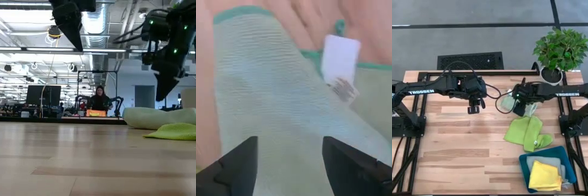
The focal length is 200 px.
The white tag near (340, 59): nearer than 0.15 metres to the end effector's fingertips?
yes
